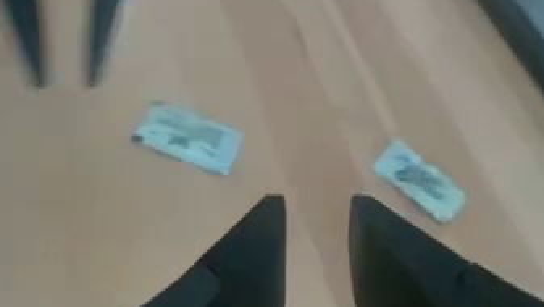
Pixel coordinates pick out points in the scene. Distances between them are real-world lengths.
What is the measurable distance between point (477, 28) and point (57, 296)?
1.291ft

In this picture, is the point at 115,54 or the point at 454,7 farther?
the point at 454,7

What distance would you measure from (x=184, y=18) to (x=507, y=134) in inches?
10.04

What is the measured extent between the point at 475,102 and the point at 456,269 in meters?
0.362

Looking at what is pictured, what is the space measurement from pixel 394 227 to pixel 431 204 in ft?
0.869

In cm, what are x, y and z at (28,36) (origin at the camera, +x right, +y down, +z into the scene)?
(-9.8, -4.7, 20.7)

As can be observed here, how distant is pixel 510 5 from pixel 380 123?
0.665 feet

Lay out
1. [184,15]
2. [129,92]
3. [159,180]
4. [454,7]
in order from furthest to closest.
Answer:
[454,7], [184,15], [129,92], [159,180]

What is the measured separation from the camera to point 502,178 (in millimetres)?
367

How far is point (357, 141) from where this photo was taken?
35.6 centimetres

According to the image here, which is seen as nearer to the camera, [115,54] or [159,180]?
[159,180]

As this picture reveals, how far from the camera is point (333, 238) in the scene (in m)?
0.310

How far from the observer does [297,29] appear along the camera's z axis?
1.328 ft

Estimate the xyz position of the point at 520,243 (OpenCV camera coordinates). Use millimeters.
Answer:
(160, 58, 339)

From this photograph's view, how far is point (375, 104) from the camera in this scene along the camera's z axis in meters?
0.380

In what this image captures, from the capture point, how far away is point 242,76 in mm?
365

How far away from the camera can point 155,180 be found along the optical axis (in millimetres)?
305

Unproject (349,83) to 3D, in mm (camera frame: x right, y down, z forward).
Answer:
(57, -52, 386)

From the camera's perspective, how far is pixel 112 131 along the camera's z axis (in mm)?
316

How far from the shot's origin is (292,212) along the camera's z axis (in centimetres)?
31.4

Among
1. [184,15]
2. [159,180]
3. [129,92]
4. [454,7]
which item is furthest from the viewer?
[454,7]

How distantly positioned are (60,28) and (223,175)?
155 mm

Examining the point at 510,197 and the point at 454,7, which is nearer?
the point at 510,197
